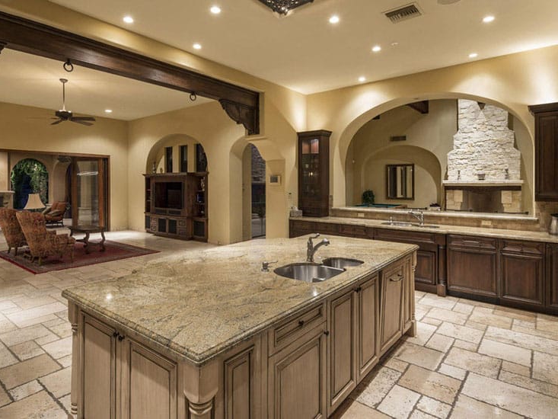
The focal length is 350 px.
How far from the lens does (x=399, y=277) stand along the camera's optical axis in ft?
9.65

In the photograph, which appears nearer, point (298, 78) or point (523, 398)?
point (523, 398)

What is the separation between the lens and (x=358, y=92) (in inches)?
244

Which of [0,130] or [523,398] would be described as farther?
[0,130]

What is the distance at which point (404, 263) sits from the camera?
10.1ft

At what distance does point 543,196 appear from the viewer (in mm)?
4142

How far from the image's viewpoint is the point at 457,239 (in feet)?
14.7

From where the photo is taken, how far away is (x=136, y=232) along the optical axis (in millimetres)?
10424

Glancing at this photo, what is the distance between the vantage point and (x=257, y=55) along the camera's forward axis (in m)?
4.94

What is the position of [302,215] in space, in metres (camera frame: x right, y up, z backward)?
(0.45, -0.12, -6.63)

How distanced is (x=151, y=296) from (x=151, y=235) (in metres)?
8.53

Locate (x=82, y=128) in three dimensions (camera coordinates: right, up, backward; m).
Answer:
(-5.43, 2.24, -9.73)

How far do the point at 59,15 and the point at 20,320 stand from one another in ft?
10.6

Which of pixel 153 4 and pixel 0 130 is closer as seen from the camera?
pixel 153 4

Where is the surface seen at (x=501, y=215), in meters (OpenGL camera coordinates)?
(3.08, -0.09, -4.78)

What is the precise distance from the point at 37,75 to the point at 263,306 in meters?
6.85

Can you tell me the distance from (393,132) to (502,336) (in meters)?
8.08

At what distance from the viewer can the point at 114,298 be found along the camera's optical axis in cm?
184

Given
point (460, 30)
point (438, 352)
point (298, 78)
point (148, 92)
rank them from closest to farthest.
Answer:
point (438, 352)
point (460, 30)
point (298, 78)
point (148, 92)

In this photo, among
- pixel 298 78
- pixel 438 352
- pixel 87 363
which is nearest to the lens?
pixel 87 363

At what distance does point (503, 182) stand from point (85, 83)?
30.5 feet

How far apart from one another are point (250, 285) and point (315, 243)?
1.53 metres

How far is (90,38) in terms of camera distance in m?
3.90
